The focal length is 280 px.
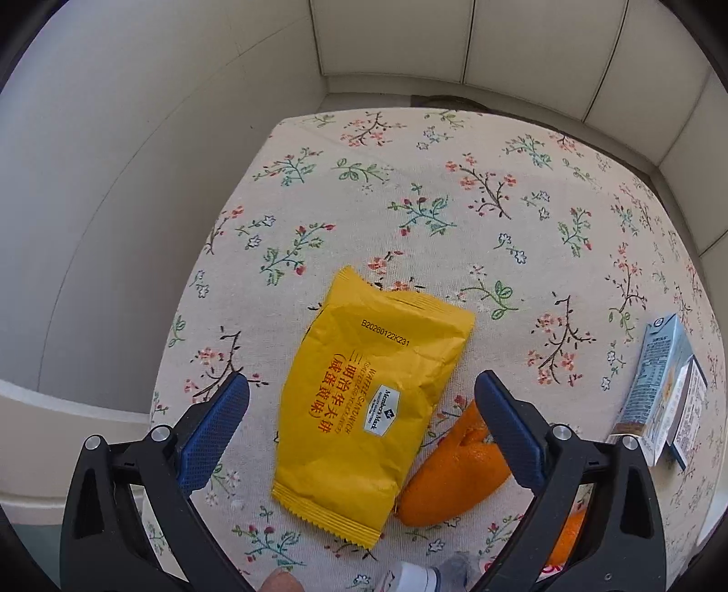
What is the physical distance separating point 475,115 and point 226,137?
13.79 inches

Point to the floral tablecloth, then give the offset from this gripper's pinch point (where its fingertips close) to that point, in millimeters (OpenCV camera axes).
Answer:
(455, 205), offset (59, -94, 36)

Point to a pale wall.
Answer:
(114, 182)

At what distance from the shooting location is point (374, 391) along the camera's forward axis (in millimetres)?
123

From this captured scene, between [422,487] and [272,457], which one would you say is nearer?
[422,487]

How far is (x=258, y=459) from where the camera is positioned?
0.401 feet

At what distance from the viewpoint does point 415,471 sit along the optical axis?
11.8 cm

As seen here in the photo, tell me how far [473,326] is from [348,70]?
0.790 meters

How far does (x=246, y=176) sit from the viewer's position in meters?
0.200

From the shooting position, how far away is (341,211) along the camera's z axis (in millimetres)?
175

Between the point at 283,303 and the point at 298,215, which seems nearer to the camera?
the point at 283,303

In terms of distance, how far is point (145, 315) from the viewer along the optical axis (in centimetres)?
25.7

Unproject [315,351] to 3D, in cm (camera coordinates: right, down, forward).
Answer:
(-2.3, 2.5, 13.1)

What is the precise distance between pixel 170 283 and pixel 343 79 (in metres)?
0.725

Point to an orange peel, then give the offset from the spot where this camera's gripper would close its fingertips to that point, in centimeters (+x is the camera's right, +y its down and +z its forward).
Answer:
[451,478], offset (3.8, 4.4, -3.1)

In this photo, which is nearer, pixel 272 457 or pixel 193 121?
pixel 272 457

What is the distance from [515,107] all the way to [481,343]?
822 mm

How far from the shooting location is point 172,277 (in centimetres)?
29.9

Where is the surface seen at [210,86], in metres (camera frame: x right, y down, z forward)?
(-0.213, -0.293, 0.262)

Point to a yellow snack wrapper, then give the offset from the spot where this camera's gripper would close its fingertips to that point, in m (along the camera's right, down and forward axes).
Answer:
(369, 392), offset (0.003, 0.008, -0.007)

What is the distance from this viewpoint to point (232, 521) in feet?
0.345
